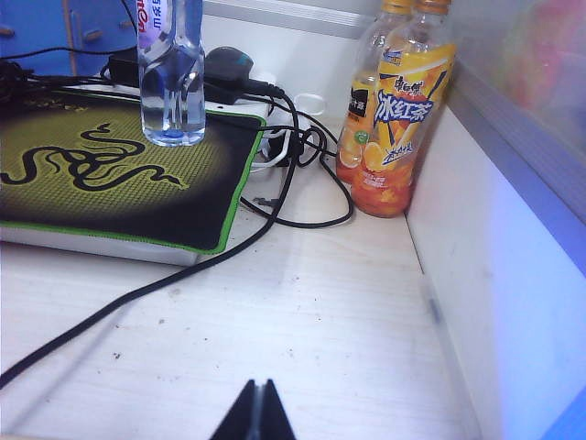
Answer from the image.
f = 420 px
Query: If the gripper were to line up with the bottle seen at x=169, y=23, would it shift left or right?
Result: Left
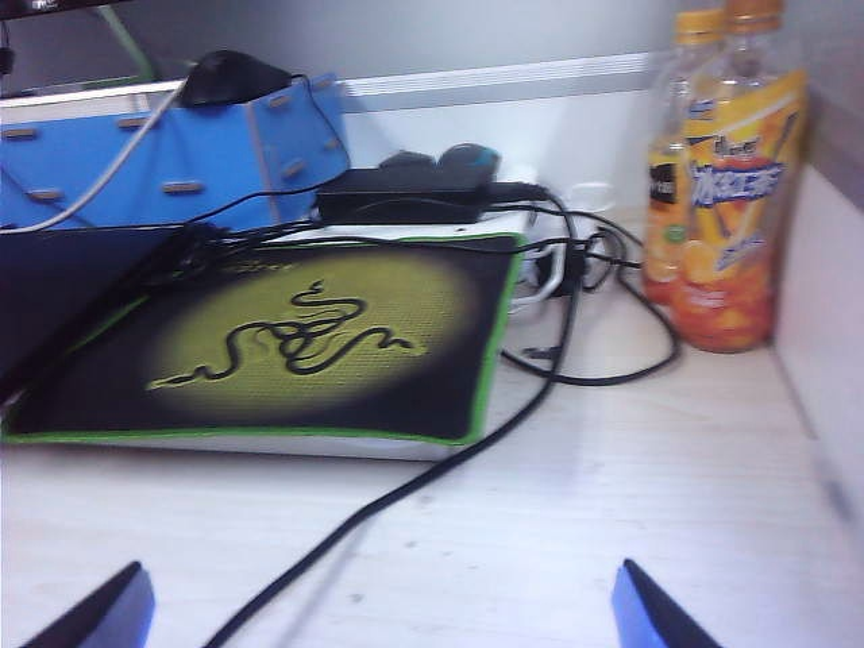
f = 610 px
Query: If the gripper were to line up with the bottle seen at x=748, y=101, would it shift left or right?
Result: Right
